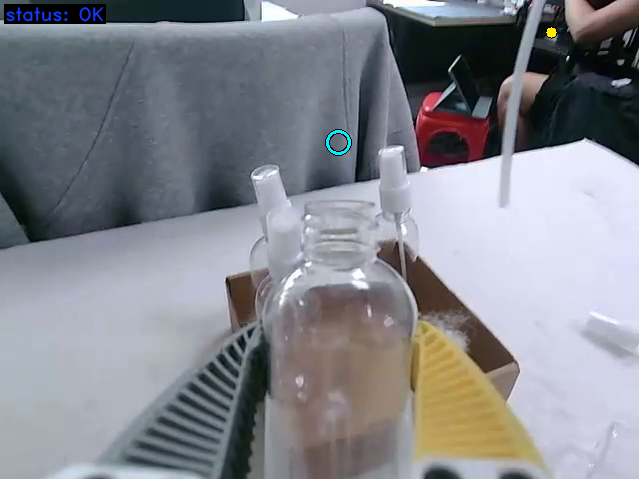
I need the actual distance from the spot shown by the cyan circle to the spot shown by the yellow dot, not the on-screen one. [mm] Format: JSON {"value_mm": 1453}
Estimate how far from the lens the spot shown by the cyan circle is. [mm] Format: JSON {"value_mm": 565}
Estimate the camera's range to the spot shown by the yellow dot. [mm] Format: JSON {"value_mm": 1608}
